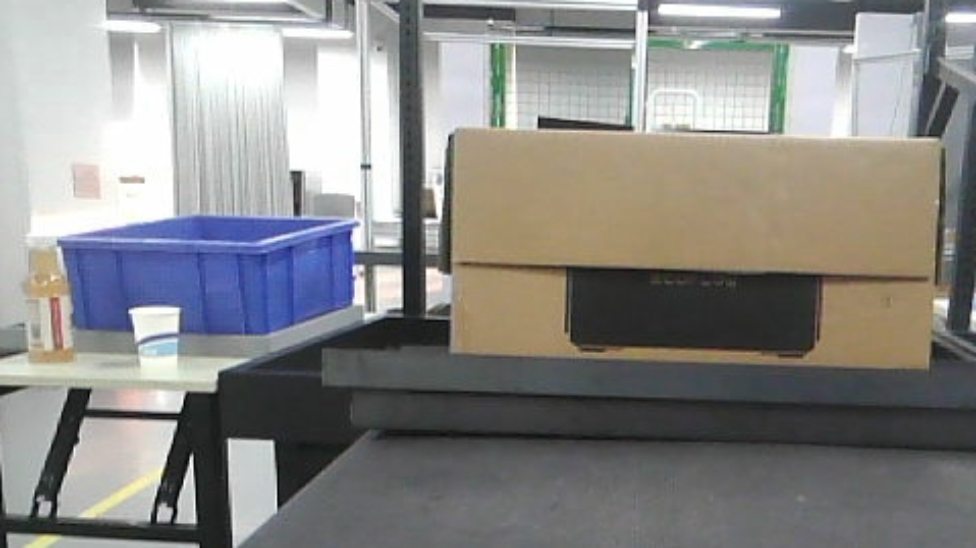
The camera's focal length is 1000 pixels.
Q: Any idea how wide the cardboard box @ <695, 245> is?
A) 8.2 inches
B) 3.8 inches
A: A
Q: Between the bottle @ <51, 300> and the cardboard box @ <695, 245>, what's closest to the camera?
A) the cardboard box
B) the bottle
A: A
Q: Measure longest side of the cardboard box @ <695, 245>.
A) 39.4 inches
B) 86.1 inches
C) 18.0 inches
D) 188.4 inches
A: C
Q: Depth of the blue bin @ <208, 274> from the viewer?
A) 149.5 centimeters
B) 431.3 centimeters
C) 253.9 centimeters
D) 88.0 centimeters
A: A
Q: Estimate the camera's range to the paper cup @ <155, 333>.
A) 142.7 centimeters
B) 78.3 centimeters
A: A
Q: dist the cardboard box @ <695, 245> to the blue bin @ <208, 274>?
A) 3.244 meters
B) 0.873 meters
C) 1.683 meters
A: B
